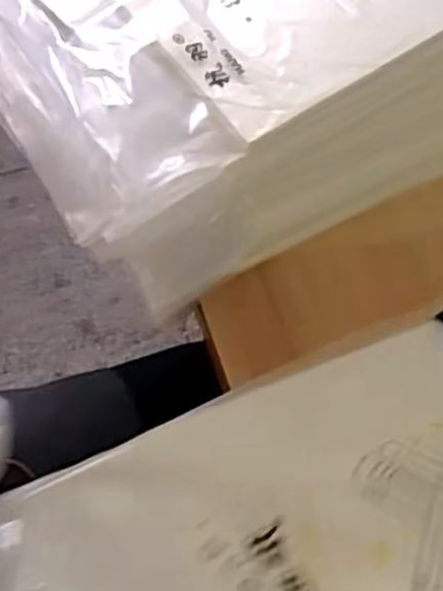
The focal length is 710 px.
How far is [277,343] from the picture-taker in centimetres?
58.8

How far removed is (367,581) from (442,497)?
72mm

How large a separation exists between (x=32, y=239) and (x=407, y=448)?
1.188m

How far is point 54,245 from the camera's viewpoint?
150.8 centimetres

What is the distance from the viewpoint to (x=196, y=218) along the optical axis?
0.440 m

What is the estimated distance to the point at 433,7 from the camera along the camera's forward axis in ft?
1.428

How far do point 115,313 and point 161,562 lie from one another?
1015 millimetres

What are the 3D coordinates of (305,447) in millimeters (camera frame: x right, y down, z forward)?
(54, 95, 458)

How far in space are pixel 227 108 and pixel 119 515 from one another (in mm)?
252

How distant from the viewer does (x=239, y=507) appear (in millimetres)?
452

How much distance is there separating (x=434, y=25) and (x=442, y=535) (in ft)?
1.069

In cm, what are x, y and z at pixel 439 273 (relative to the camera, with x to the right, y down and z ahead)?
(18.6, -1.8, 58.9)

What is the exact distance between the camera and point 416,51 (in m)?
0.424

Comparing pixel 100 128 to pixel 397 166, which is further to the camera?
pixel 397 166

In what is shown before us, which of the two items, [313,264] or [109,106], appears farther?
[313,264]

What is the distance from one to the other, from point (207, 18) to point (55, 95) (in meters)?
0.104

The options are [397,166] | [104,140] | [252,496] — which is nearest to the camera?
[104,140]

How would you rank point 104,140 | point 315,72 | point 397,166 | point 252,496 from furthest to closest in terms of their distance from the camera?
point 397,166
point 252,496
point 315,72
point 104,140

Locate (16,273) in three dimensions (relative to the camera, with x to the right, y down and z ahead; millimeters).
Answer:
(-409, -49, 1493)

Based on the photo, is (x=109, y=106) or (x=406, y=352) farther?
(x=406, y=352)

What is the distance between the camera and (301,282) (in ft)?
1.944

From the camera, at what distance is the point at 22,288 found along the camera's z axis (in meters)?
1.476

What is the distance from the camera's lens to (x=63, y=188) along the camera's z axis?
421 mm
